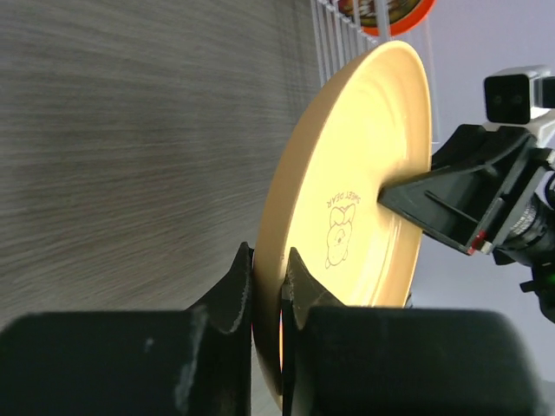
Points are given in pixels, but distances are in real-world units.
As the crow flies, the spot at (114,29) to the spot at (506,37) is 72.9 cm.
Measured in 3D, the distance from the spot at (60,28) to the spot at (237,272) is 19.4 cm.
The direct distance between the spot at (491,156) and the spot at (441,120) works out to 55.8 cm.
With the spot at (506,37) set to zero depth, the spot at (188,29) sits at -37.0 cm.
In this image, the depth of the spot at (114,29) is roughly 22.7 cm.
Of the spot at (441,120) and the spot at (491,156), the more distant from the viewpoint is the spot at (441,120).
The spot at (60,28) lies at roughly 19.8 cm from the camera.
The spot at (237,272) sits 10.9 cm from the camera.
